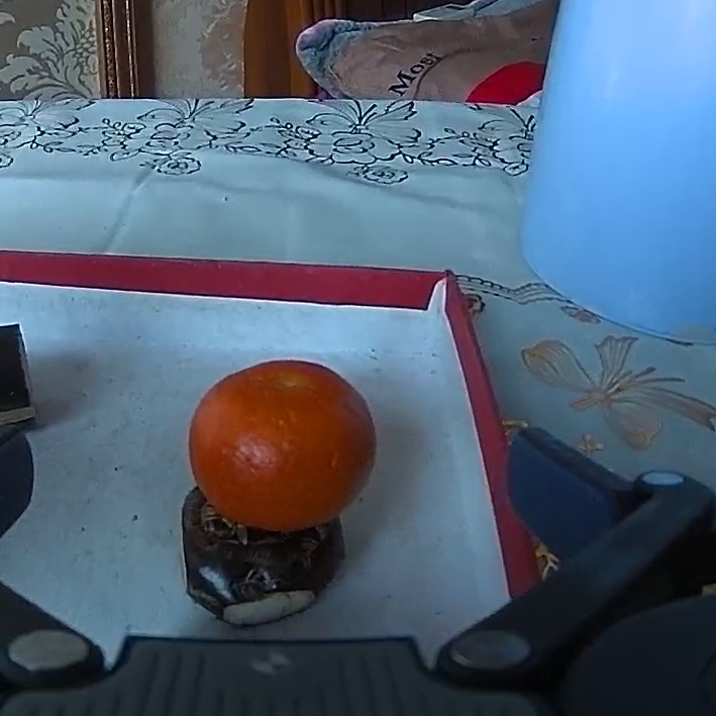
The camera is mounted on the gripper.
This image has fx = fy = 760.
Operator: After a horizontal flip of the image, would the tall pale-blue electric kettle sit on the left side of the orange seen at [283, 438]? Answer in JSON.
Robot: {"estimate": "yes"}
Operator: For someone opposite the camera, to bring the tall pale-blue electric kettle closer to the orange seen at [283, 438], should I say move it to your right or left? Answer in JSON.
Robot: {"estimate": "right"}
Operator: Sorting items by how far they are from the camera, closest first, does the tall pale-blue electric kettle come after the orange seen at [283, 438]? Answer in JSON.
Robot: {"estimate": "yes"}
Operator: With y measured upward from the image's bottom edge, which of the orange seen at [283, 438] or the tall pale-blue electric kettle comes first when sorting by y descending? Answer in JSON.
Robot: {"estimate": "the tall pale-blue electric kettle"}
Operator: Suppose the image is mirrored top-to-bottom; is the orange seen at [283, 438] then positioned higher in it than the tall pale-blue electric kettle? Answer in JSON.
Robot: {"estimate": "yes"}
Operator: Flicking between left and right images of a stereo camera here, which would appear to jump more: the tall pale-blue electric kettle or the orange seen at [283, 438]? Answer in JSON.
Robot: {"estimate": "the orange"}
